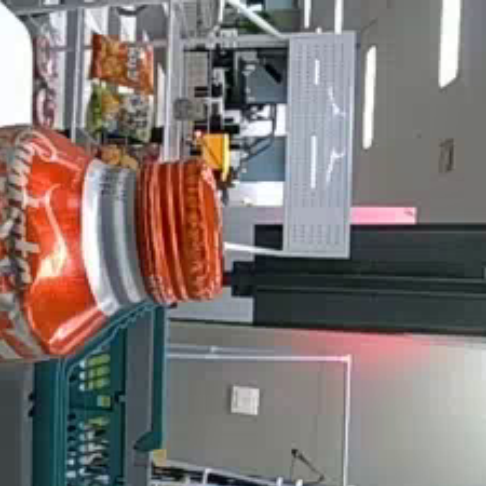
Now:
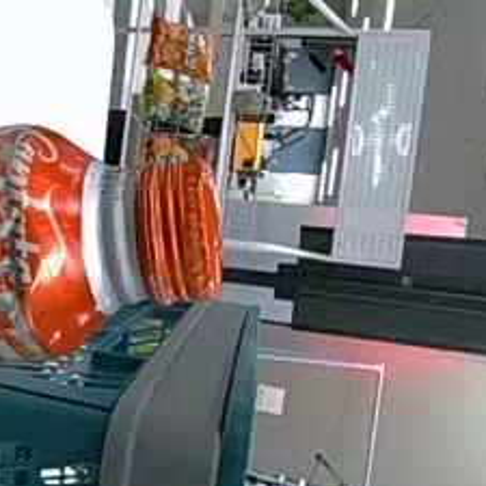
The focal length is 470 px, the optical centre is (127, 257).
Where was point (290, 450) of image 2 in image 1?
[271, 449]
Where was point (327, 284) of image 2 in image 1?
[283, 277]
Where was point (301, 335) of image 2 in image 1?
[264, 332]
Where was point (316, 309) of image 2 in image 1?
[275, 304]
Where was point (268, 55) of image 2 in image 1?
[230, 69]
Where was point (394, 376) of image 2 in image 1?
[361, 366]
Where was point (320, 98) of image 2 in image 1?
[282, 107]
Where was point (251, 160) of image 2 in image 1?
[219, 171]
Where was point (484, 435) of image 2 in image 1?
[452, 416]
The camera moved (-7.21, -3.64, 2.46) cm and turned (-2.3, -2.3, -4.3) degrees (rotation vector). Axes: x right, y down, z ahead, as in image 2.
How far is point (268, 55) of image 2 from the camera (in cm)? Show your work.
Match in image 1: (230, 69)
Lens distortion: small
Corrected for the turn = (230, 69) rotated by (2.3, 2.3, 4.3) degrees = (267, 54)
Disparity in x = 267 - 268 = -1 px, too small to triangulate
Depth: about 862.4 cm
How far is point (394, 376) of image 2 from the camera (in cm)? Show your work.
Match in image 1: (361, 366)
Lens distortion: small
Corrected for the turn = (361, 366) rotated by (2.3, 2.3, 4.3) degrees = (374, 366)
Disparity in x = 374 - 394 = -20 px
Pixels from centre = 374 - 127 = 247 px
Depth = (focal length * move right - pixels from centre * move ahead) / disparity = (470 * (-7.21) - 247 * 2.46) / (-20) = (-3388.7 - 607.62) / (-20) = -3996.32 / (-20) = 199.8 cm
